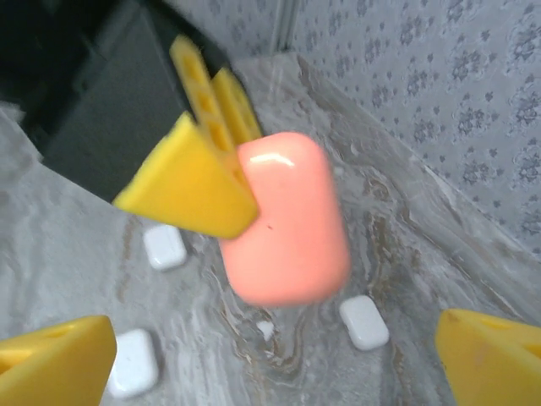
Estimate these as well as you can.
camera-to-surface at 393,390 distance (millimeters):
348
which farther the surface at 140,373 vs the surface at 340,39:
surface at 340,39
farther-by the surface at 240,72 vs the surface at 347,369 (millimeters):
334
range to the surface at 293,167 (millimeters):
103
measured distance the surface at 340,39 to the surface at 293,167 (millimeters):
687
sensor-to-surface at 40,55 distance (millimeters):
93
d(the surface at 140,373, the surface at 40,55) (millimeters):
308
